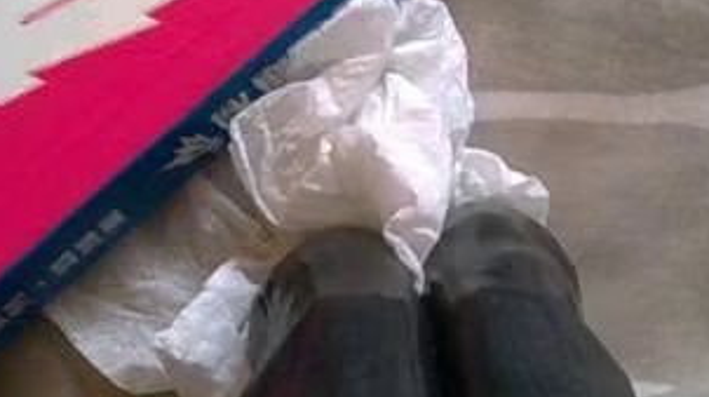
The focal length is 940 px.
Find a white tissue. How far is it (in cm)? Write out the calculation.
Position in the image: (353, 142)
Opposite edges: (75, 346), (467, 96)
Apparent size = sqrt((467 - 75)**2 + (346 - 96)**2) = 465 px
True size ~ 5.3 cm
Distance from the camera = focal length * true size / apparent size = 940 * 5.3 / 465 = 10.7 cm
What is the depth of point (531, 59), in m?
0.109
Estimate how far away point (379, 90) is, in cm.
10.7
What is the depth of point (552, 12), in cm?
10.9
